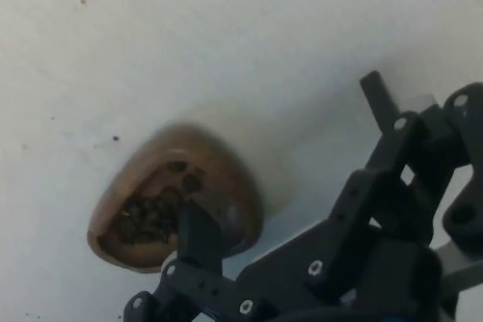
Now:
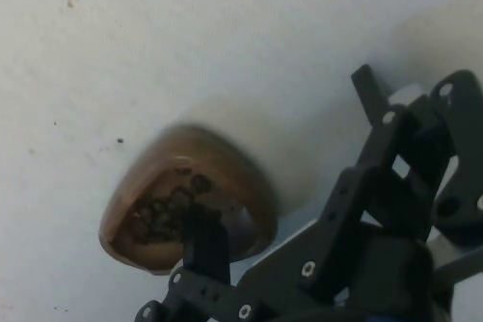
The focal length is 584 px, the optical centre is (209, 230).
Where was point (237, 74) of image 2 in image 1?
[235, 77]
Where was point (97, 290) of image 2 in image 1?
[74, 295]
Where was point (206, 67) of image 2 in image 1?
[207, 69]
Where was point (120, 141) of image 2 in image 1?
[115, 138]
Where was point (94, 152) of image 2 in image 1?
[89, 150]
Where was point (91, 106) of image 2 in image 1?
[91, 103]
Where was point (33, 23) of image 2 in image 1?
[43, 18]
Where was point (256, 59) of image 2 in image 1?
[254, 63]
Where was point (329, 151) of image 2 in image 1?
[313, 155]
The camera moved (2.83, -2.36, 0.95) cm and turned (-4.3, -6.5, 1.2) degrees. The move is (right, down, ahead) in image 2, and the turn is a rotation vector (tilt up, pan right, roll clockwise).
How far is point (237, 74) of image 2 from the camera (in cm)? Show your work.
In image 1: (235, 77)
Lens distortion: small
With the camera's turn undone = (235, 77) rotated by (4.3, 6.5, -1.2) degrees = (300, 26)
Parallax in x = 300 - 237 = 63 px
Pixels from centre = 300 - 209 = 91 px
Depth = (focal length × move right - pixels from centre × move ahead) / parallax = (584 × 2.83 - 91 × 0.95) / 63 = (1652.72 - 86.45) / 63 = 1566.27 / 63 = 24.9 cm
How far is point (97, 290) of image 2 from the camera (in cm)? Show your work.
In image 1: (74, 295)
Lens distortion: small
With the camera's turn undone = (74, 295) rotated by (4.3, 6.5, -1.2) degrees = (144, 252)
Parallax in x = 144 - 97 = 47 px
Pixels from centre = 144 - 209 = -65 px
Depth = (focal length × move right - pixels from centre × move ahead) / parallax = (584 × 2.83 - (-65) × 0.95) / 47 = (1652.72 - (-61.75)) / 47 = 1714.47 / 47 = 36.5 cm
